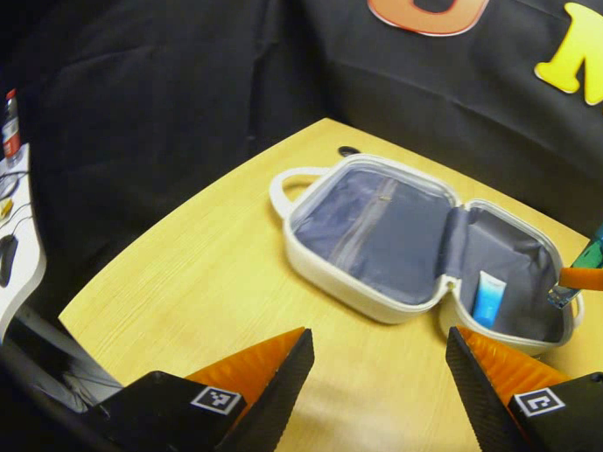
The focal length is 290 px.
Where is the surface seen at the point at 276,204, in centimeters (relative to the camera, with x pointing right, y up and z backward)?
(-3.2, 3.1, -35.2)

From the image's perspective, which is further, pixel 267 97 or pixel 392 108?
pixel 267 97

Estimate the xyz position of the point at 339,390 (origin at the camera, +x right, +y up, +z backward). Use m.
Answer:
(0.023, -0.186, -0.233)

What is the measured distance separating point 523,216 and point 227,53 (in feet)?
2.939

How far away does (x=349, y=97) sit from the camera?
25.08 inches

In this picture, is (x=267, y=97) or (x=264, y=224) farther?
(x=267, y=97)

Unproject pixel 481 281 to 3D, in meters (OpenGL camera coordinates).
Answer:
(0.259, -0.098, -0.338)

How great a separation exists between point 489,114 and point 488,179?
0.200 metres

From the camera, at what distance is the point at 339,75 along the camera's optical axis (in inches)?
23.97

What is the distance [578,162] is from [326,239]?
64.0 cm

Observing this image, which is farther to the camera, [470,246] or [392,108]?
[392,108]

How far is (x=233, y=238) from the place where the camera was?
1.182ft

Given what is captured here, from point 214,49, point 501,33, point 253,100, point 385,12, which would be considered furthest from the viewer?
point 253,100

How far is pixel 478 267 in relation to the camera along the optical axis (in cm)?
36.4

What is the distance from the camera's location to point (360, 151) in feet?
1.977

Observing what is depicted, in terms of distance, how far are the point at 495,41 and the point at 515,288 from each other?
0.582 m

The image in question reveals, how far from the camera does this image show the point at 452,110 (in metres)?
0.517

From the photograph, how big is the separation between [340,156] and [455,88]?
0.319 meters

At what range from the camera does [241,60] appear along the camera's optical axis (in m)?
0.605

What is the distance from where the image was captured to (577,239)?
0.474 meters

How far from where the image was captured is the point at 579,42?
219mm

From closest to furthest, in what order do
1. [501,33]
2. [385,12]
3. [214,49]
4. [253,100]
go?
[501,33] < [385,12] < [214,49] < [253,100]

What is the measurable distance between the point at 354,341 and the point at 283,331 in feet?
0.250
